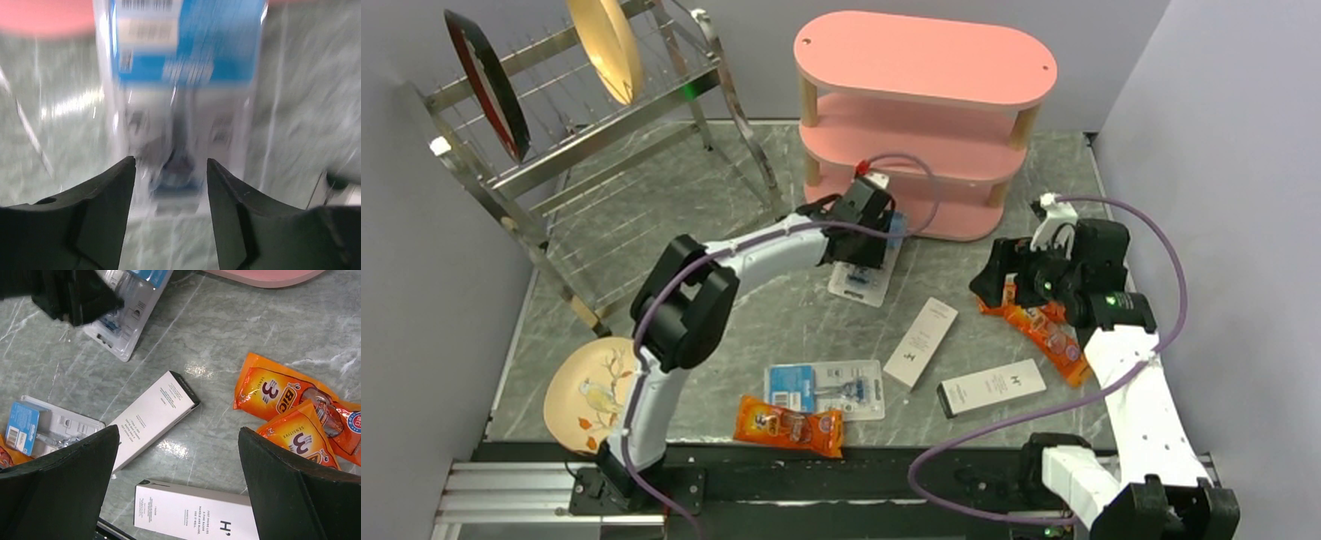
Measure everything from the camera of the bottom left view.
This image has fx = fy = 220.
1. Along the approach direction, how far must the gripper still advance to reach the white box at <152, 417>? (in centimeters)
9 cm
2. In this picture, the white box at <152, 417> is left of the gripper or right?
left
